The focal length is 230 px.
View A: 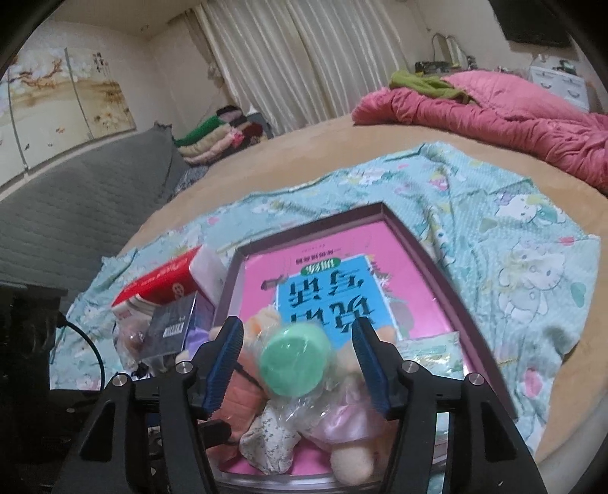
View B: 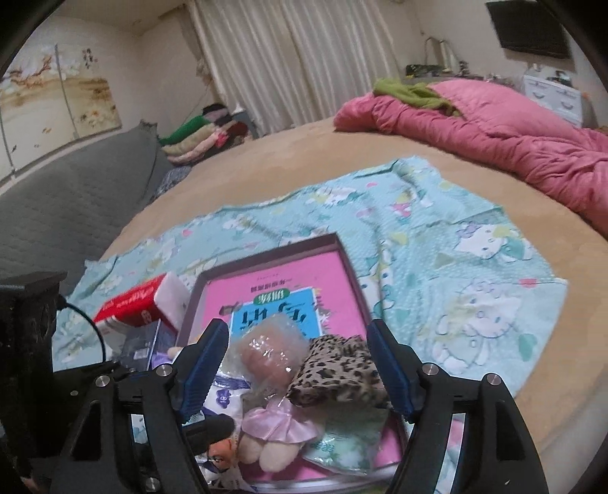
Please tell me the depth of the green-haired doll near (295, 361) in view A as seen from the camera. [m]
0.124
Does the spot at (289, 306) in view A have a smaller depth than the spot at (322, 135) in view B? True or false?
True
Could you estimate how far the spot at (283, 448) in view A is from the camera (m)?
0.113
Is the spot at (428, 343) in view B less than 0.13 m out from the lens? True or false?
False
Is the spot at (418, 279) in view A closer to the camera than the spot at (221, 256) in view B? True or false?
True
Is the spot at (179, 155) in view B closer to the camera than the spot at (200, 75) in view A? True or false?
True
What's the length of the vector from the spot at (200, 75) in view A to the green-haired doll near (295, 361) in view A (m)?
3.171
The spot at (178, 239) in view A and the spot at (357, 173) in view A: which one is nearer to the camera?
spot at (357, 173) in view A
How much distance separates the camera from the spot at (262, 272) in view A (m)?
0.319
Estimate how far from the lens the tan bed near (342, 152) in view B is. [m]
0.736
